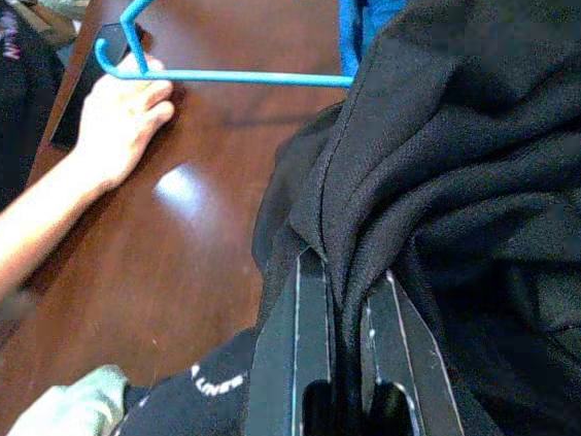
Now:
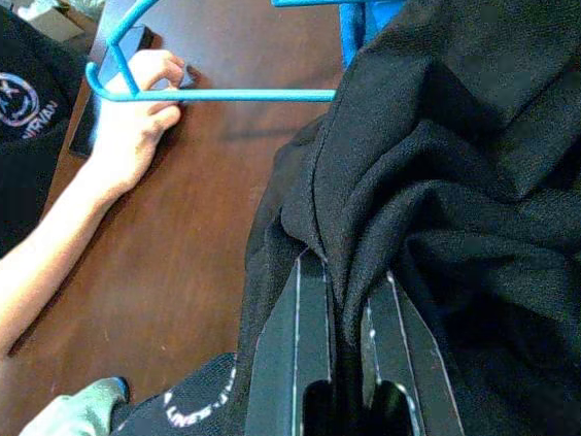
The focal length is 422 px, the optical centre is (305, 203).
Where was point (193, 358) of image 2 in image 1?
[187, 351]
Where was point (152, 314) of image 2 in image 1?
[143, 309]
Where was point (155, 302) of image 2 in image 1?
[145, 296]
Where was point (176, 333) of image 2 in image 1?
[169, 327]
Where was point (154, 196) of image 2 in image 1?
[144, 190]
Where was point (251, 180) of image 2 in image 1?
[249, 175]
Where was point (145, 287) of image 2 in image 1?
[135, 281]
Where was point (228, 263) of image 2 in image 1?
[224, 256]
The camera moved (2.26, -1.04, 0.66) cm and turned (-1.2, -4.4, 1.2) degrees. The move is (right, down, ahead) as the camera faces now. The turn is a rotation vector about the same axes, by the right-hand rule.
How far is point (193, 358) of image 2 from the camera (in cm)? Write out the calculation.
Match in image 1: (187, 351)
Lens distortion: small
Corrected for the turn = (187, 351) rotated by (1.2, 4.4, -1.2) degrees = (225, 341)
Disparity in x = 225 - 193 = 32 px
Pixels from centre = 225 - 305 = -80 px
Depth = (focal length * move right - pixels from centre * move ahead) / disparity = (422 * 2.26 - (-80) * 0.66) / 32 = (953.72 - (-52.8)) / 32 = 1006.52 / 32 = 31.5 cm
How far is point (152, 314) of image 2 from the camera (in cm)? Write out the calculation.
Match in image 1: (143, 309)
Lens distortion: small
Corrected for the turn = (143, 309) rotated by (1.2, 4.4, -1.2) degrees = (182, 300)
Disparity in x = 182 - 152 = 30 px
Pixels from centre = 182 - 305 = -123 px
Depth = (focal length * move right - pixels from centre * move ahead) / disparity = (422 * 2.26 - (-123) * 0.66) / 30 = (953.72 - (-81.18)) / 30 = 1034.9 / 30 = 34.5 cm
